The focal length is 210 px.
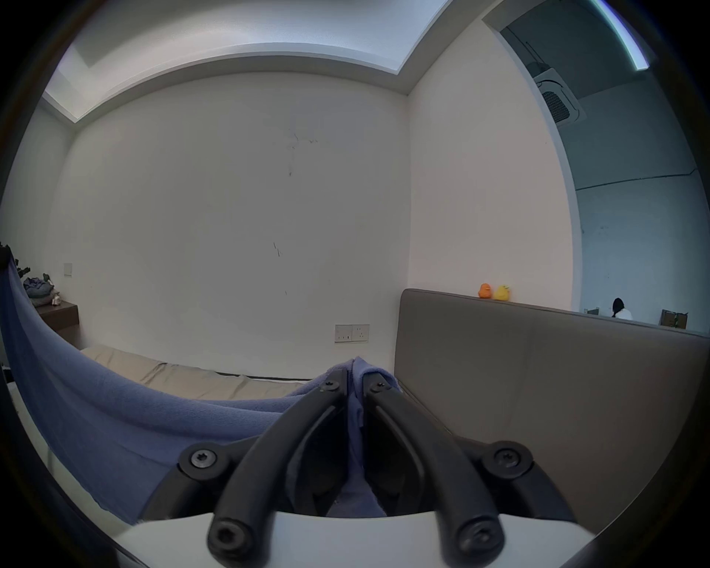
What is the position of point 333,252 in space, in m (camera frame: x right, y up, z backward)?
(-0.105, 0.155, -1.002)

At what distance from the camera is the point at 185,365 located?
82.1 centimetres

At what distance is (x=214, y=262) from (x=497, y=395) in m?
1.205

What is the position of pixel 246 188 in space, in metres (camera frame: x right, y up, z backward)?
(-0.535, 0.470, -0.873)

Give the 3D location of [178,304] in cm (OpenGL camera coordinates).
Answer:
(-88.5, -10.3, -80.9)

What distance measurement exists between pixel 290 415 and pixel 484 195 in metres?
0.782

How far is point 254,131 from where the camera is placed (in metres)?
0.853

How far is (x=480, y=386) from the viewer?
1.607ft

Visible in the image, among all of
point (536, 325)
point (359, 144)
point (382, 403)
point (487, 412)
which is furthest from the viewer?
point (359, 144)

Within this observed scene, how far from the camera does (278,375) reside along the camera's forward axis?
95.7 cm

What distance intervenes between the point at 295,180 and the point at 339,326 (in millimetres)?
763

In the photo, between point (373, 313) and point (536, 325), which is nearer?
point (536, 325)

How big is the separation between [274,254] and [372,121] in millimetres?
967

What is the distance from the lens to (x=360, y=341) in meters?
1.059

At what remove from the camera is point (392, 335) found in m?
1.099

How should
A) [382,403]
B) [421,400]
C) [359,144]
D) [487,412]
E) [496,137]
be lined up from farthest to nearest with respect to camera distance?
1. [359,144]
2. [421,400]
3. [496,137]
4. [487,412]
5. [382,403]

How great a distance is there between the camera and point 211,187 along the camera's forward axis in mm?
822

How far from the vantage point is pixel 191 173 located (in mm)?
779

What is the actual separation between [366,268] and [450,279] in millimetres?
427

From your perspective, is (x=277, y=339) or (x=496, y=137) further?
(x=277, y=339)

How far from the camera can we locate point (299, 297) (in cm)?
97.2

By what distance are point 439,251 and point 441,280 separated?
126 millimetres
